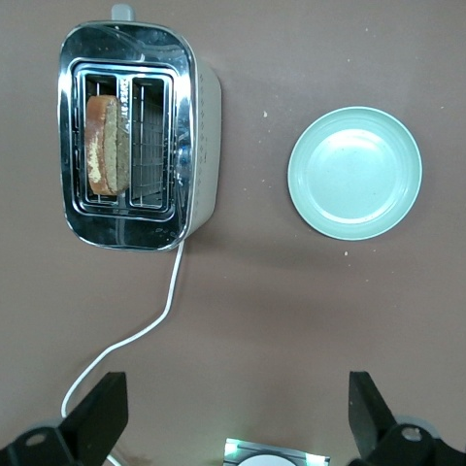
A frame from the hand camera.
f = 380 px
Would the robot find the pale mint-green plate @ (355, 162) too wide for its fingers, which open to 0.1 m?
Yes.

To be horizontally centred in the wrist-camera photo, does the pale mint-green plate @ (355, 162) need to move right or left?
Left.

